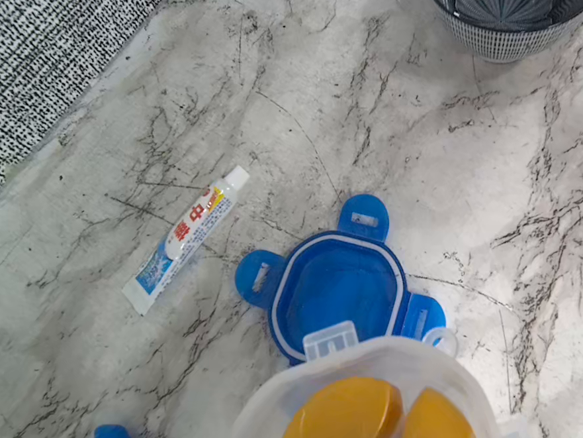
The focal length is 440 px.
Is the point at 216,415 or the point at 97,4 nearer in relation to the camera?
the point at 216,415

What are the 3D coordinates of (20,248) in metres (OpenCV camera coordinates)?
(-0.176, 0.021, 0.351)

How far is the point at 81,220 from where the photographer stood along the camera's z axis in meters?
0.346

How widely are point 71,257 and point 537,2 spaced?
35.9cm

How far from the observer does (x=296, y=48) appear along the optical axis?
1.168ft

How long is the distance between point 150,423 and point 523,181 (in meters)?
0.262

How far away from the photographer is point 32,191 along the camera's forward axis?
369mm

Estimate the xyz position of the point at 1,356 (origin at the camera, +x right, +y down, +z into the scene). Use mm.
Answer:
(-173, 82, 320)

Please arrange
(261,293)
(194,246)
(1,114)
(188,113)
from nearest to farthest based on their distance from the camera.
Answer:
(261,293)
(194,246)
(188,113)
(1,114)

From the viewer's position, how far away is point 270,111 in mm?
339

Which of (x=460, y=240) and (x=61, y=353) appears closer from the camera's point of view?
(x=460, y=240)

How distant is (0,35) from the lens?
38.0 cm

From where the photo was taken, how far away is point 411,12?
340 mm

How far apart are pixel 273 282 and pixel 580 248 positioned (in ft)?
0.614

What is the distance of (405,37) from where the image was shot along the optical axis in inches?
13.10

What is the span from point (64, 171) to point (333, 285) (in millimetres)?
221

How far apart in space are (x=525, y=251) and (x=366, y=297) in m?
0.099

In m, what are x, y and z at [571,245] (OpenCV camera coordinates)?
(0.168, 0.014, 0.237)

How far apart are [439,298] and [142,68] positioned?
286 millimetres

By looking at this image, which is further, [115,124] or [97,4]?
[97,4]

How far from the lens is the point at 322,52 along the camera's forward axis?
0.348 meters

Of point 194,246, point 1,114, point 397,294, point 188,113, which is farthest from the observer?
point 1,114

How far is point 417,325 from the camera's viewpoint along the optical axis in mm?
239
